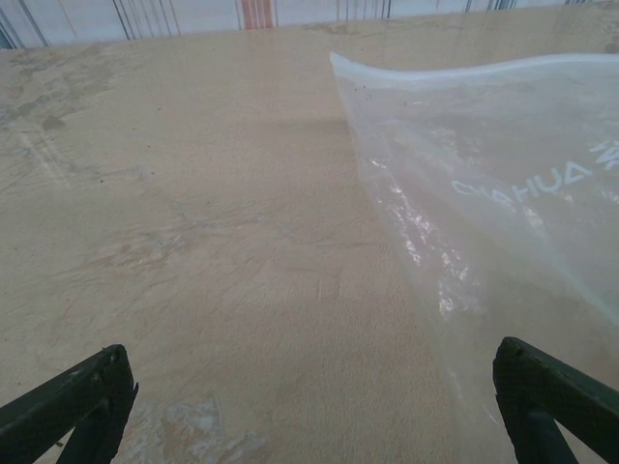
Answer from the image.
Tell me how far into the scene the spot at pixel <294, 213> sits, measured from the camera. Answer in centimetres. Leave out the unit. 22
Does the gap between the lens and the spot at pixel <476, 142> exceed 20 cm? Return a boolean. True
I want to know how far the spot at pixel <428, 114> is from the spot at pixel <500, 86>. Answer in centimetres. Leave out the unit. 7
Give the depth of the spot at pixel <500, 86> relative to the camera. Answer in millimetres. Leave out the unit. 291
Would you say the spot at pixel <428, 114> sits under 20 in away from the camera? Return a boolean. True
